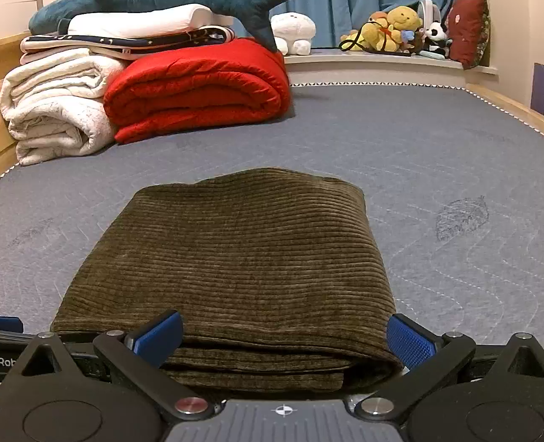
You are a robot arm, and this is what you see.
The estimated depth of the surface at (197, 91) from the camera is 90.2 cm.
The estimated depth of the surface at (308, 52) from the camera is 137.9 cm.
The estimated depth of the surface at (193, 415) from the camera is 5.3 cm.
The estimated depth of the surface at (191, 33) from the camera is 92.3 cm.
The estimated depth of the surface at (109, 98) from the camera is 90.3 cm.
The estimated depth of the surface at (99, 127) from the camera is 94.3 cm.
